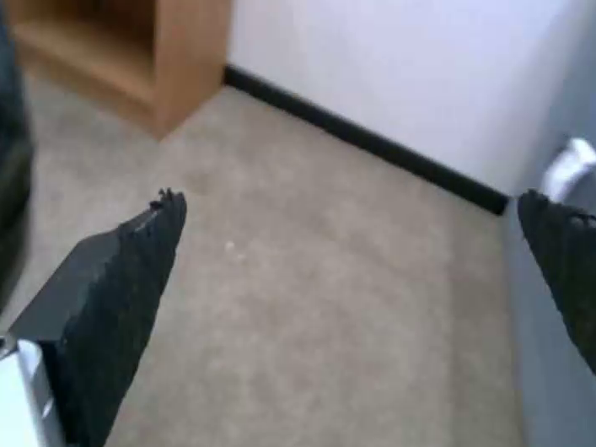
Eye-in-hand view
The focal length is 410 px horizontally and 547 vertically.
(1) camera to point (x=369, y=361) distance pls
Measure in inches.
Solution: Point (x=369, y=361) sits about 26.5 in away.
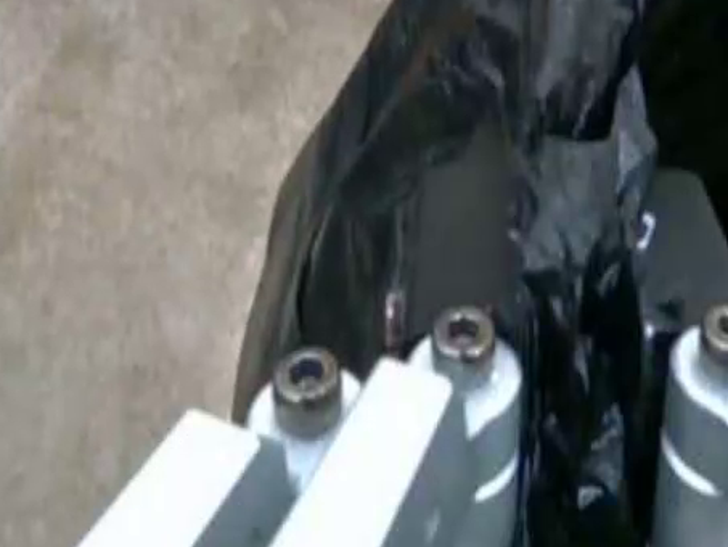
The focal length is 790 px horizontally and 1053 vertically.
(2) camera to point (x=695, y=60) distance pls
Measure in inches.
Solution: Point (x=695, y=60) sits about 8.6 in away.
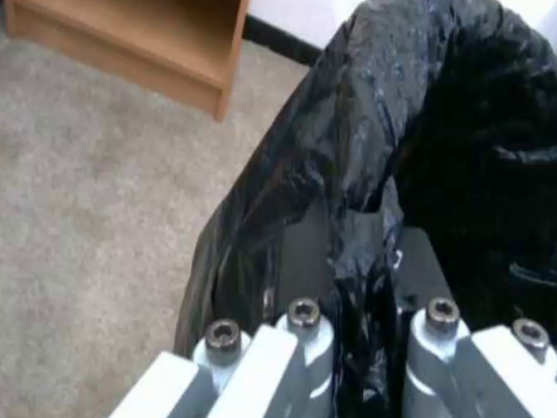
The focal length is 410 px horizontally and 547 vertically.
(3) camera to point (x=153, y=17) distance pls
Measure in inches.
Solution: Point (x=153, y=17) sits about 33.2 in away.
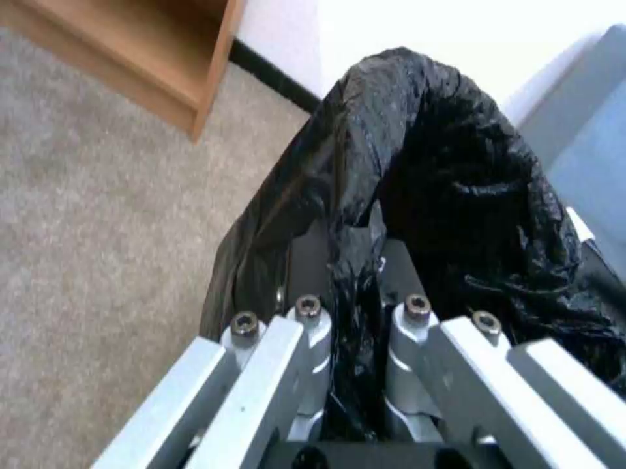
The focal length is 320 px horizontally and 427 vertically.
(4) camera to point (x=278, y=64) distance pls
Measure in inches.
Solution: Point (x=278, y=64) sits about 34.7 in away.
